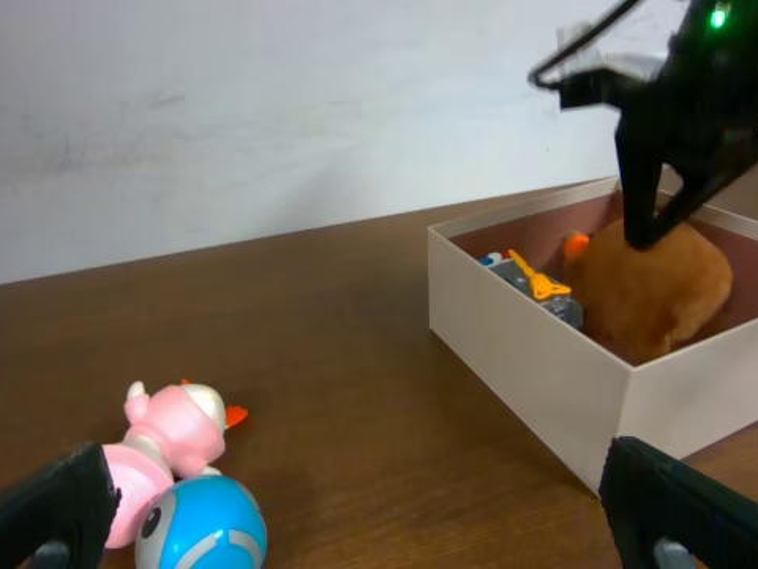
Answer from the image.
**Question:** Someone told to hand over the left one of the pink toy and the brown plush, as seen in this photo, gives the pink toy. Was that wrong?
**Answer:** No.

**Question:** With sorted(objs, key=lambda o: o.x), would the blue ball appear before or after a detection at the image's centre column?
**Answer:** Before.

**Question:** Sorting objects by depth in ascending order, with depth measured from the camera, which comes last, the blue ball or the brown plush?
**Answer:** The brown plush.

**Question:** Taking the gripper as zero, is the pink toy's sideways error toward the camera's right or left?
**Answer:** Left.

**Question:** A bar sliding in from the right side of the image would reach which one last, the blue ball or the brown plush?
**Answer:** The blue ball.

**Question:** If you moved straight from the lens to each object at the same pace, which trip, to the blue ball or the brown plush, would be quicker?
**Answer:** The blue ball.

